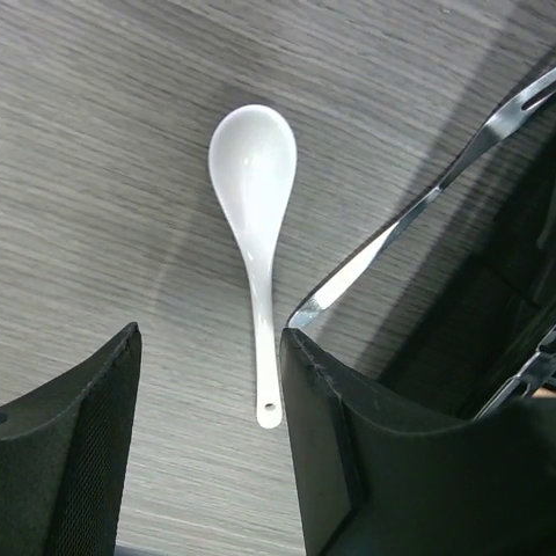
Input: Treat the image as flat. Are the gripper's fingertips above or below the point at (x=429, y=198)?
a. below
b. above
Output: a
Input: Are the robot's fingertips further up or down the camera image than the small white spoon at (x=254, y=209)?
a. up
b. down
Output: b
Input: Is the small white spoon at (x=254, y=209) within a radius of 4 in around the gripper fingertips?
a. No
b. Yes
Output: b
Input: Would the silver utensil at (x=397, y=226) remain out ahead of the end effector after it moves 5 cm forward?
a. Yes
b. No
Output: b
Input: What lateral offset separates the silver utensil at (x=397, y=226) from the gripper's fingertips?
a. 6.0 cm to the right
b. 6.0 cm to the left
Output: a
